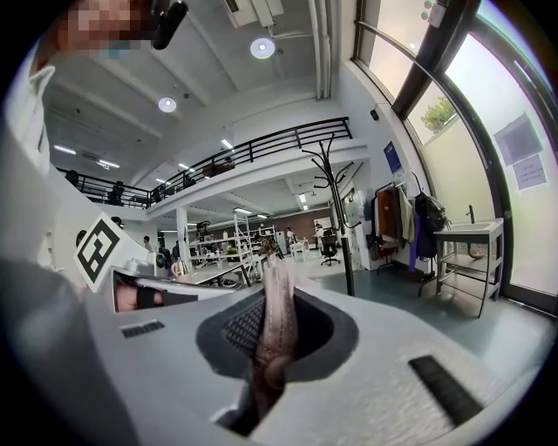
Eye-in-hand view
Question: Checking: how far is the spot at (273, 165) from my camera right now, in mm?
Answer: 2852 millimetres

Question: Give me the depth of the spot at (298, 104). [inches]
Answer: 124.3 inches

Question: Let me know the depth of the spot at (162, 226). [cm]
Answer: 567.5 centimetres

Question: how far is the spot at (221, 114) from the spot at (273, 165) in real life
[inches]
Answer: 123.3 inches

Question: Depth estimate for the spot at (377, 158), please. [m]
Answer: 2.051 metres

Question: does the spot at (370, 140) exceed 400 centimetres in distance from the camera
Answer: no

